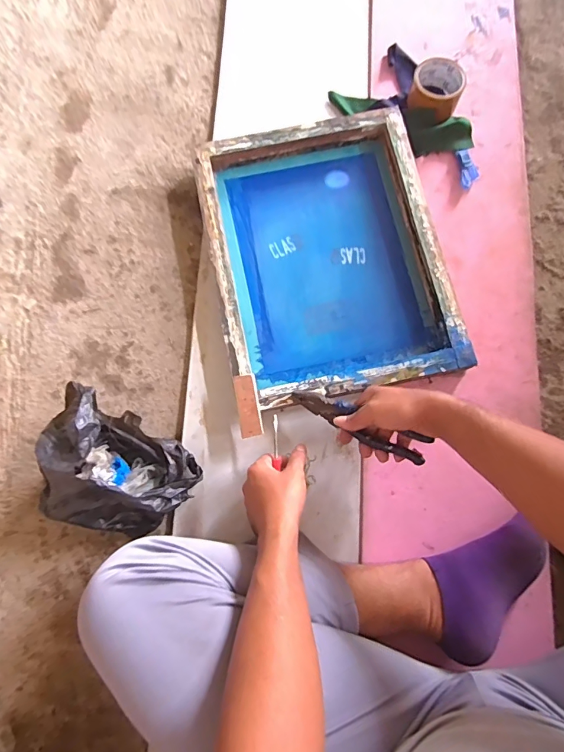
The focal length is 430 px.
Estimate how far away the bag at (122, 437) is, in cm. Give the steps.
Opposite edges: (40, 433), (170, 513)
Real size across the view ≈ 21.3 cm
Apparent size = √((170 - 40)² + (513 - 433)²) = 153 px
Distance = focal length × real size / apparent size = 430 × 21.3 / 153 = 59.9 cm
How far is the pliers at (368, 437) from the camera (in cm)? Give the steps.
Opposite edges: (293, 399), (421, 454)
Real size across the view ≈ 18.8 cm
Apparent size = √((421 - 293)² + (454 - 399)²) = 139 px
Distance = focal length × real size / apparent size = 430 × 18.8 / 139 = 58.2 cm
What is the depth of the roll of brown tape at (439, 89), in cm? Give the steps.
Opposite edges: (450, 58), (426, 109)
Real size across the view ≈ 9.8 cm
Apparent size = √((450 - 426)² + (109 - 58)²) = 56 px
Distance = focal length × real size / apparent size = 430 × 9.8 / 56 = 75.2 cm
